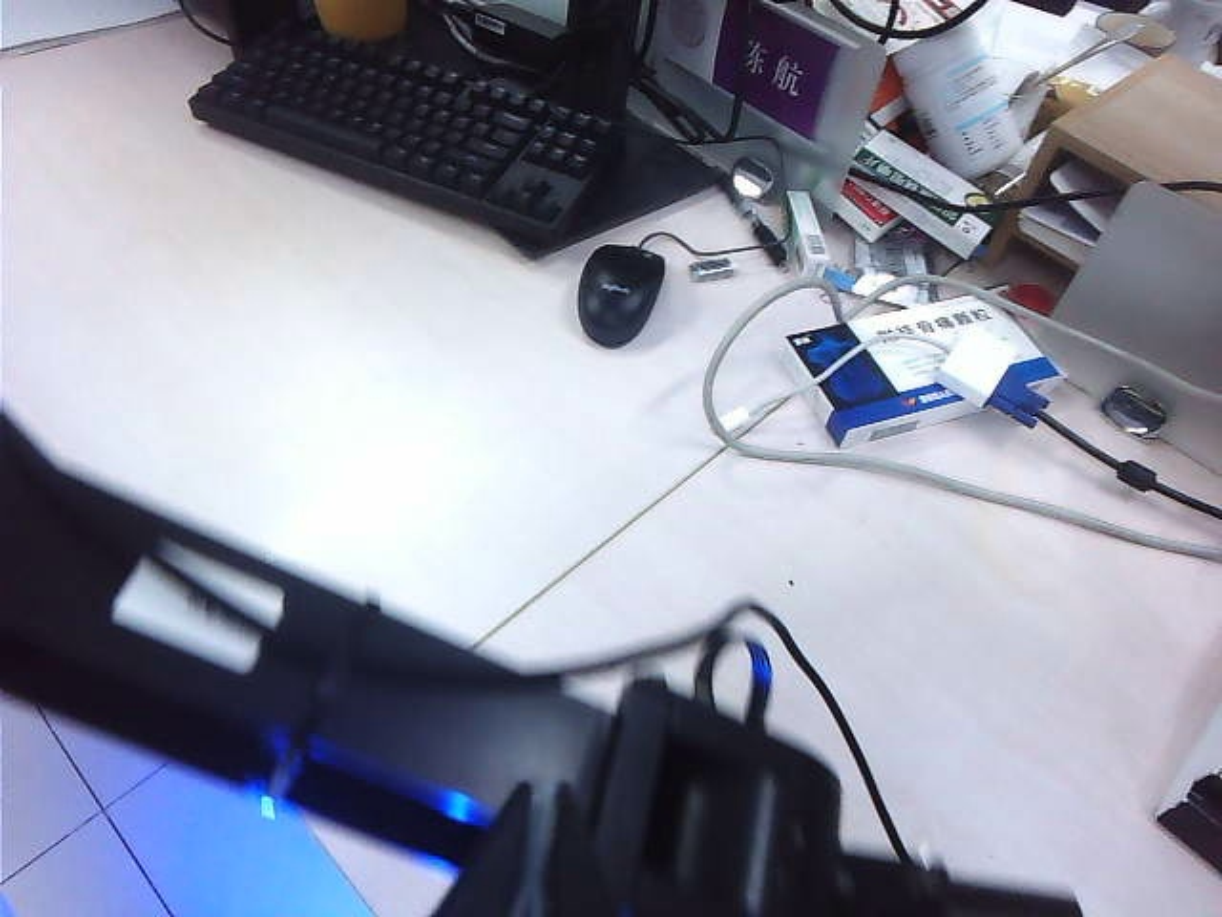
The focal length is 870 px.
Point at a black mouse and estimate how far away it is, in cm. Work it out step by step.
Pixel: (621, 277)
Endpoints: (580, 283), (651, 307)
Apparent span = √((651 − 580)² + (307 − 283)²) = 75 px
True span ≈ 5.6 cm
Distance from the camera = focal length × true span ÷ apparent span = 870 × 5.6 ÷ 75 = 65.0 cm
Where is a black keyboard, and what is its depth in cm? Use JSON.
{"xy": [493, 153], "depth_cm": 71.8}
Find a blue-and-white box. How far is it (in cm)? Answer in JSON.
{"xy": [884, 392], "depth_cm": 62.1}
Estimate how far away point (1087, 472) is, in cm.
62.2
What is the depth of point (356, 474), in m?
0.562
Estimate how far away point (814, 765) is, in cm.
20.3
